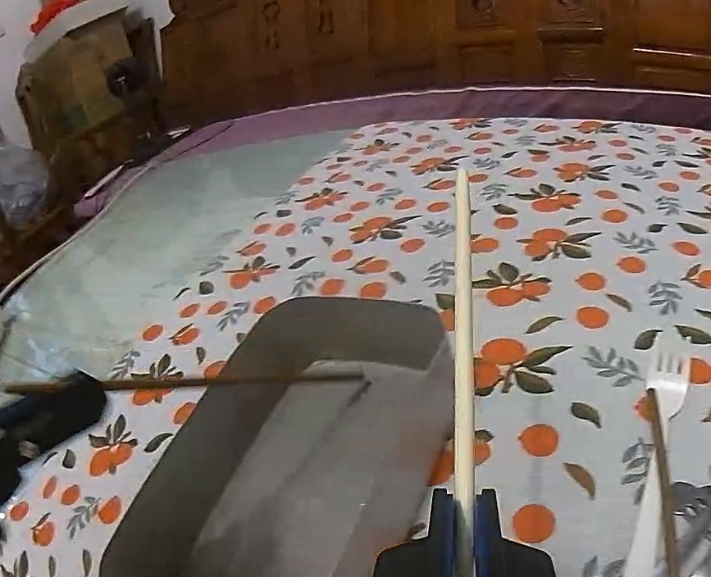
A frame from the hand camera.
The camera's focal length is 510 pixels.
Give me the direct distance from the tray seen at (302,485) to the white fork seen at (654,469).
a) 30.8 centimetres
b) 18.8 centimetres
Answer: b)
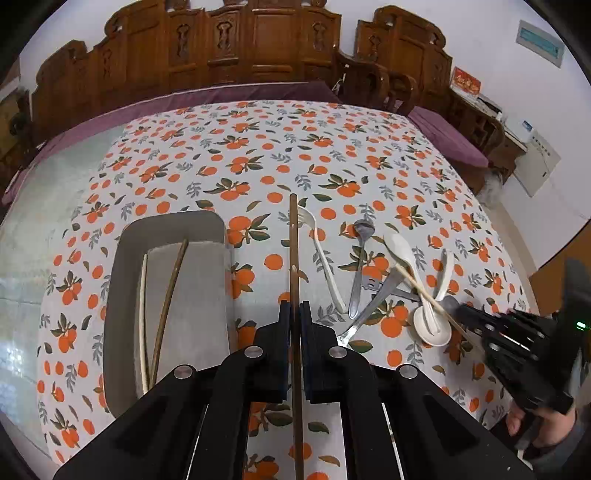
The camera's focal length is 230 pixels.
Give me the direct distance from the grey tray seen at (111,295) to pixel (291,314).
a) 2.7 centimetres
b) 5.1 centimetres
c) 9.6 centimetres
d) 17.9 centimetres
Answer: d)
